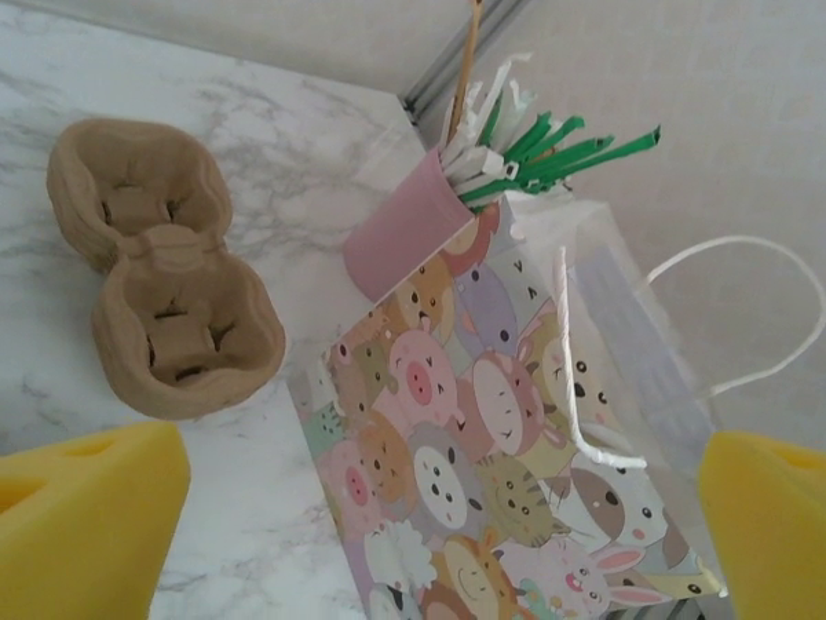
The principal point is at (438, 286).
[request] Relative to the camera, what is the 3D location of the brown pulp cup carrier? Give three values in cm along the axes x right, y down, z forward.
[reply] (-17.7, 3.1, 37.8)
